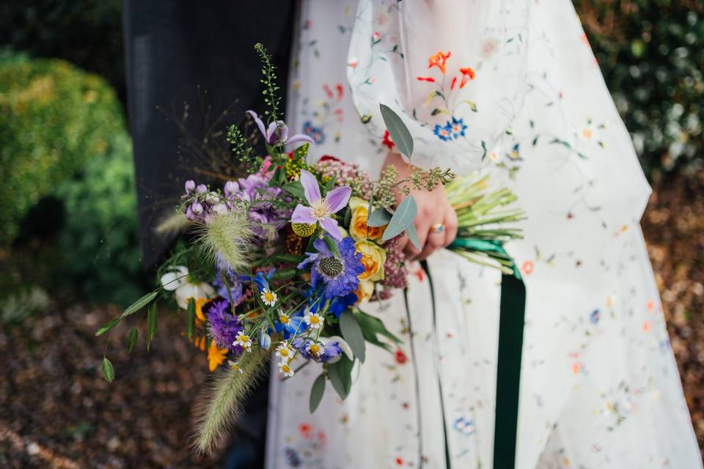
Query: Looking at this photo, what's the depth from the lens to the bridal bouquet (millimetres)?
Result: 827 millimetres
